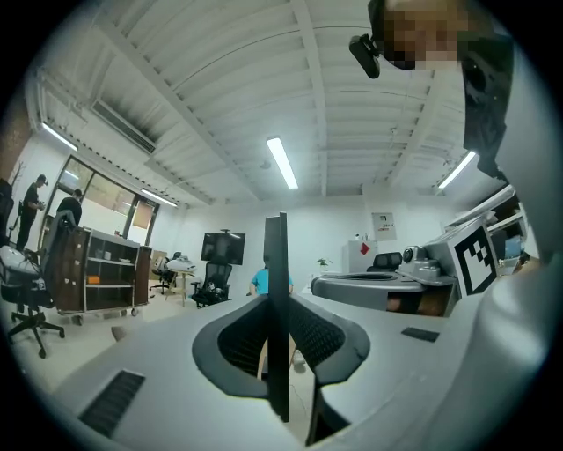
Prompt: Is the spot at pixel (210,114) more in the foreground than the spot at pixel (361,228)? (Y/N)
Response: Y

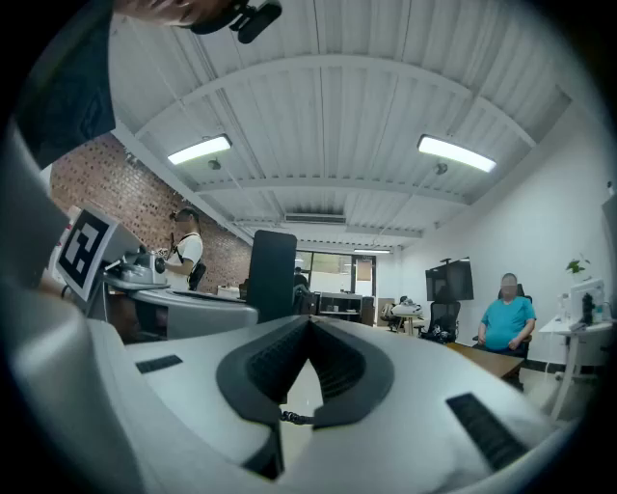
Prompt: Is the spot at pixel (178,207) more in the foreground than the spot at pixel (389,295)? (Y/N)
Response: Y

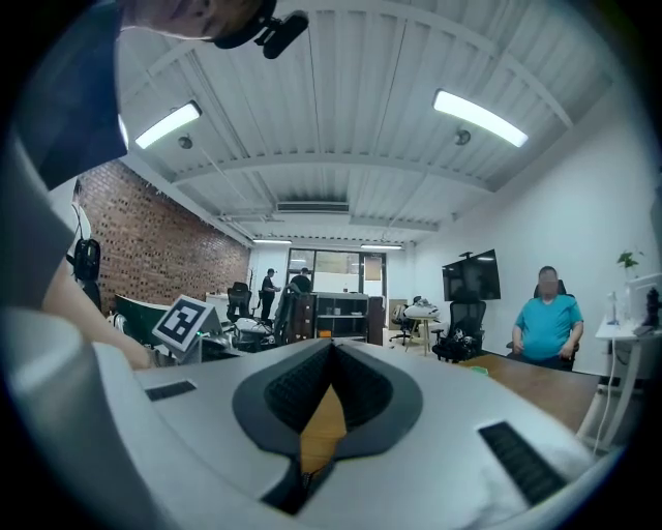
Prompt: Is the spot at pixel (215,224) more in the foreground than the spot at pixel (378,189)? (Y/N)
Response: N

